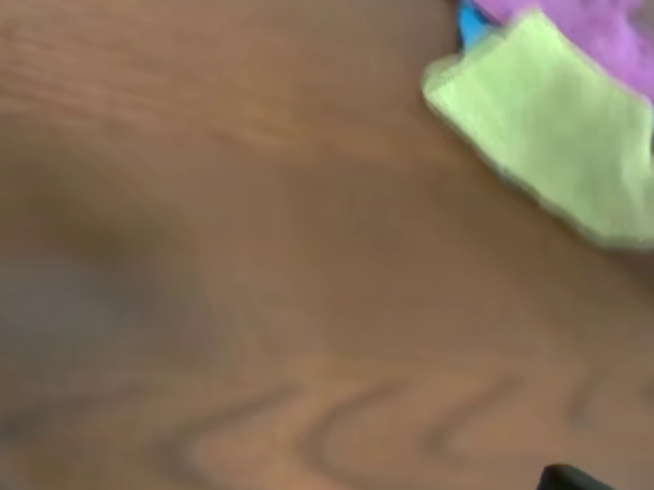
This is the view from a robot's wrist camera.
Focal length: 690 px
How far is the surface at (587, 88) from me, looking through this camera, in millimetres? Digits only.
671
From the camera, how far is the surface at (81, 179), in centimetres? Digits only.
43.1
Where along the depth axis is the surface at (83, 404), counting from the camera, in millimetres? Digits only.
378
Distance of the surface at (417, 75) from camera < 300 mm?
no
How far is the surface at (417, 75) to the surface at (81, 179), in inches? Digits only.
13.2
